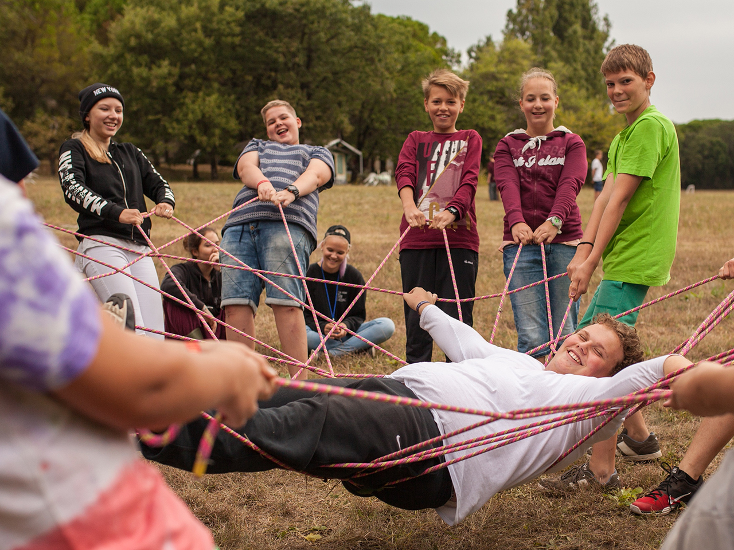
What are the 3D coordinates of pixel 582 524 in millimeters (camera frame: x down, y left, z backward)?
(1053, -909, -3017)

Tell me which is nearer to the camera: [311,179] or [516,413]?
[516,413]

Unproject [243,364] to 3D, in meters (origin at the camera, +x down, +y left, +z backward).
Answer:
(0.14, 0.20, -1.20)

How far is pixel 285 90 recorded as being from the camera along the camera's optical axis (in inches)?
1499

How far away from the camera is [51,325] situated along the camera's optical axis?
0.88 metres

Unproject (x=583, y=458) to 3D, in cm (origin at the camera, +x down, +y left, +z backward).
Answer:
(92, -109, -361)

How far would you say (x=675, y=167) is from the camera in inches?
136

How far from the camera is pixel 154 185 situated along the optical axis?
4634 mm

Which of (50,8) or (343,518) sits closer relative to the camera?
(343,518)

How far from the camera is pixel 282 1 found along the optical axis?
3896cm

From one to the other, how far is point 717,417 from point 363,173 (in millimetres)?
44184

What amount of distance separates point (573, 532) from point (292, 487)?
4.20 ft

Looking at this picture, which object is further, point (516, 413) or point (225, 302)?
point (225, 302)

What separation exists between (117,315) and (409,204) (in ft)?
8.10

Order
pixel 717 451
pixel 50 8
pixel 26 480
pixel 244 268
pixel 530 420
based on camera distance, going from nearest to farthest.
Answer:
pixel 26 480, pixel 530 420, pixel 717 451, pixel 244 268, pixel 50 8

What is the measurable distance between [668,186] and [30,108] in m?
42.5

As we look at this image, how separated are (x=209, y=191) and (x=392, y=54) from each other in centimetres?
2523

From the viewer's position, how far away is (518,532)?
2982mm

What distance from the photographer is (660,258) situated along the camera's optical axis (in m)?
3.39

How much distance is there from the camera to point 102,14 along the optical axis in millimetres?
54438

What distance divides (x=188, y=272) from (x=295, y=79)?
3489cm

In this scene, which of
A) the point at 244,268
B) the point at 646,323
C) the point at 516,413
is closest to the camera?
the point at 516,413

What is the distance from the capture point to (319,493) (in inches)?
132
